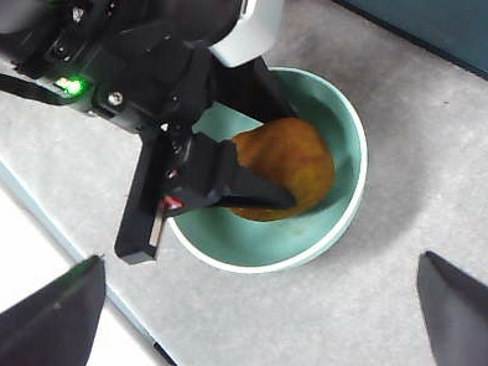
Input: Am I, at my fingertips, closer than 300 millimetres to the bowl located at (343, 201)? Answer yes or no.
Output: Yes.
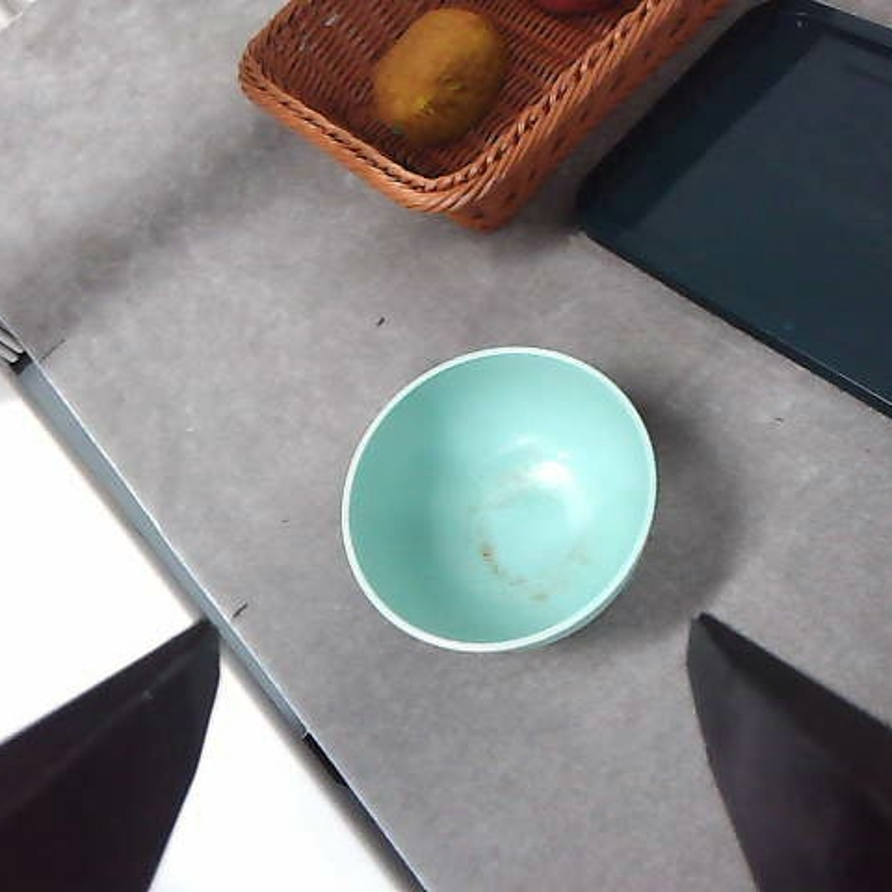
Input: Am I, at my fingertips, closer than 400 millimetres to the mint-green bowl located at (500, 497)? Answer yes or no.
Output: Yes.
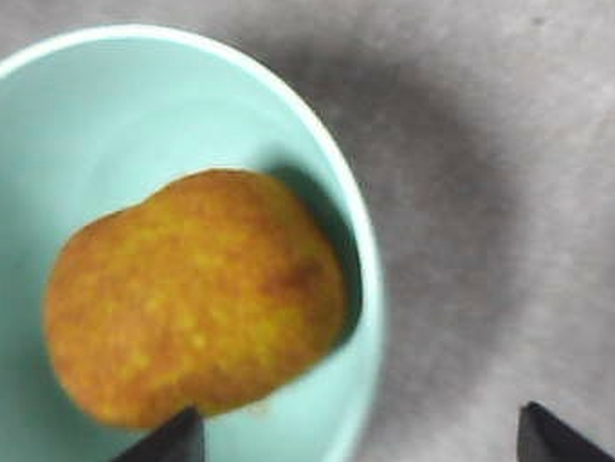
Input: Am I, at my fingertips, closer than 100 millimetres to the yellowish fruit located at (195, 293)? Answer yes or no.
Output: Yes.
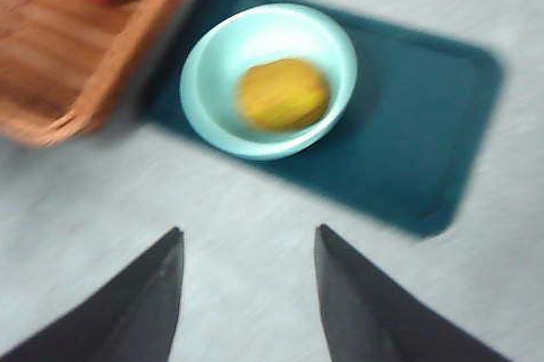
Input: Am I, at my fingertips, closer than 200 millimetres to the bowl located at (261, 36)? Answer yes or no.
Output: No.
